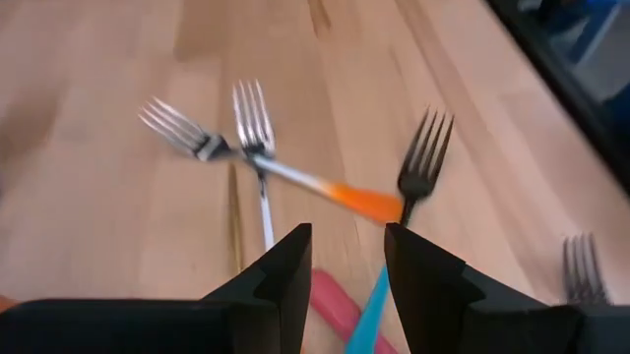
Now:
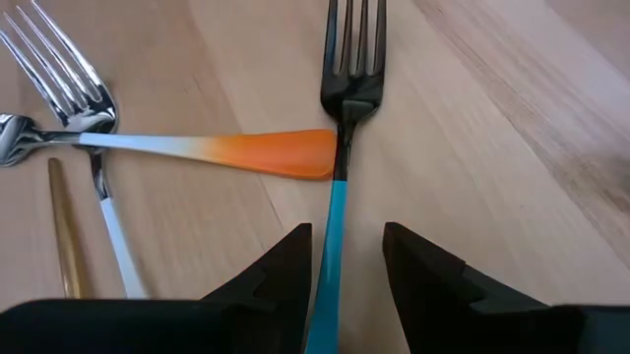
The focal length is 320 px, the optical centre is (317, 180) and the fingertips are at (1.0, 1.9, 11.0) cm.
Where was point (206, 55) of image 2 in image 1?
[334, 131]
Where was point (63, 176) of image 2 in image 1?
[235, 177]
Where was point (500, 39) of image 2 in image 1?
[512, 186]
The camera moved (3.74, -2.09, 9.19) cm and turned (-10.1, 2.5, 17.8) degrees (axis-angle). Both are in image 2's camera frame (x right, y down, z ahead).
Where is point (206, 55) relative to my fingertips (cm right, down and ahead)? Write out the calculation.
Same point in image 1: (334, 131)
Lens distortion: small
Corrected for the turn = (334, 131) rotated by (10.1, -2.5, -17.8) degrees = (295, 71)
Parallax in x = 295 - 206 = 89 px
Pixels from centre = 295 - 317 = -22 px
Depth = (focal length · move right - pixels from centre · move ahead) / parallax = (320 · 3.74 - (-22) · 9.19) / 89 = (1196.8 - (-202.18)) / 89 = 1398.98 / 89 = 15.7 cm
Right of the camera = (x - centre x) · depth / focal length = (206 - 317) · 15.7 / 320 = -5.4 cm
Down from the camera = (y - centre y) · depth / focal length = (55 - 180) · 15.7 / 320 = -6.1 cm
From the fingertips = (right, down, depth) - fingertips = (-5.4, -6.1, 15.7) - (1.0, 1.9, 11.0) = (-6.4, -8.0, 4.7) cm
Between the fingers? no
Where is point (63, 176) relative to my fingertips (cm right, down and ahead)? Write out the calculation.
Same point in image 1: (235, 177)
Lens distortion: small
Corrected for the turn = (235, 177) rotated by (10.1, -2.5, -17.8) degrees = (213, 149)
Parallax in x = 213 - 63 = 150 px
Pixels from centre = 213 - 317 = -104 px
Depth = (focal length · move right - pixels from centre · move ahead) / parallax = (320 · 3.74 - (-104) · 9.19) / 150 = (1196.8 - (-955.76)) / 150 = 2152.56 / 150 = 14.4 cm
Right of the camera ≈ -11.6 cm
Down from the camera ≈ -0.2 cm
From the fingertips = (right, down, depth) - fingertips = (-11.6, -0.2, 14.4) - (1.0, 1.9, 11.0) = (-12.6, -2.1, 3.4) cm
Between the fingers? no
